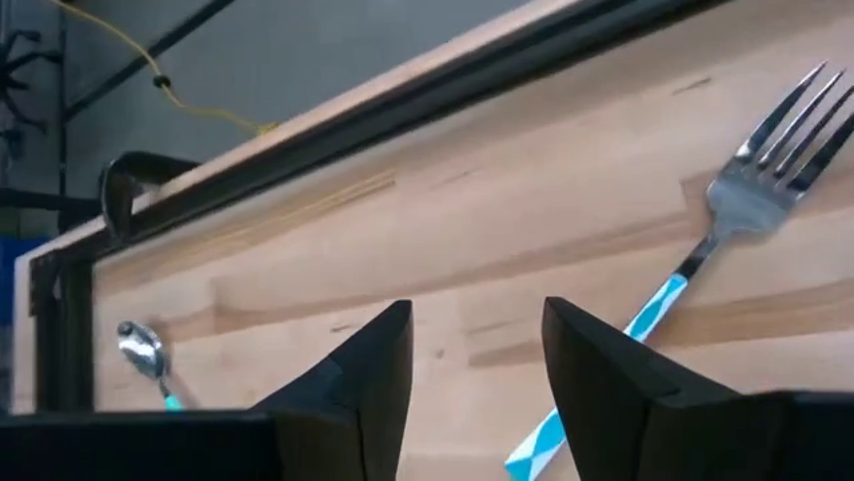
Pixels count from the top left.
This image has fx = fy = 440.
> Someone faces the lens and wants the teal-and-white handle at pixel (531, 454). Starting from the utensil at pixel (761, 185), which way should they reach, their right or left?
right
> If only the gripper can be moved, which way, left or right, should it go in the camera image to line up with the utensil at pixel (761, 185)?
right
> Which has less clearance from the photo's top edge, the utensil at pixel (761, 185) or the teal-and-white handle at pixel (531, 454)?
the utensil
